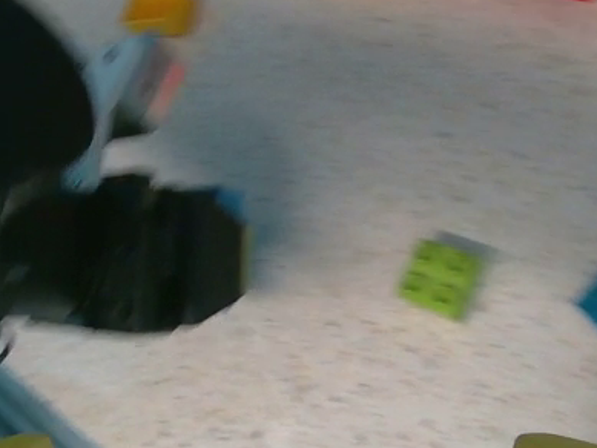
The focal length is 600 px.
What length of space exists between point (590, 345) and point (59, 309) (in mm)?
227

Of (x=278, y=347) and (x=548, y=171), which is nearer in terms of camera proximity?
(x=548, y=171)

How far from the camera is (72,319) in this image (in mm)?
232

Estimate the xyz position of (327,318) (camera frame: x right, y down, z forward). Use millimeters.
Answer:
(16, 52, 328)

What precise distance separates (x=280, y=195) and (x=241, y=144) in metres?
0.049

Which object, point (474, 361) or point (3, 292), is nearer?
point (3, 292)

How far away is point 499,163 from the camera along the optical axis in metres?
0.314

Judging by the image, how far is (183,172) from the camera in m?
0.402

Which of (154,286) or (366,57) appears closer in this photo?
(154,286)

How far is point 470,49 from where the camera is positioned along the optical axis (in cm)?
34.1

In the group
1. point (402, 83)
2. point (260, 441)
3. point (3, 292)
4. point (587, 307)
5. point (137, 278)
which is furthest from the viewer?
point (402, 83)

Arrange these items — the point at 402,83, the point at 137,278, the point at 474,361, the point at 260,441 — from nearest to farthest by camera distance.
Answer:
1. the point at 137,278
2. the point at 474,361
3. the point at 260,441
4. the point at 402,83

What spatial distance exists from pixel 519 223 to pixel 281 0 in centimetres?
22.2

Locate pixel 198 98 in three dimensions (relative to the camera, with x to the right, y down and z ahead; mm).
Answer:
(-69, -87, 416)

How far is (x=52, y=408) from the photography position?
15.35 inches

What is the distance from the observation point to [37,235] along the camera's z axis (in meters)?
0.207

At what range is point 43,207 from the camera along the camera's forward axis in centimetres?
21.1

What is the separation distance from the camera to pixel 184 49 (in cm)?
43.7

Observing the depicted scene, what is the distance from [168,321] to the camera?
0.245 metres

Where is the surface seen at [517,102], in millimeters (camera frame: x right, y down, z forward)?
(114, -64, 320)

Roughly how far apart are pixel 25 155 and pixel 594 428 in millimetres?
251

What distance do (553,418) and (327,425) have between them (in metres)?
0.108

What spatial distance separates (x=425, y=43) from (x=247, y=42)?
12.5cm
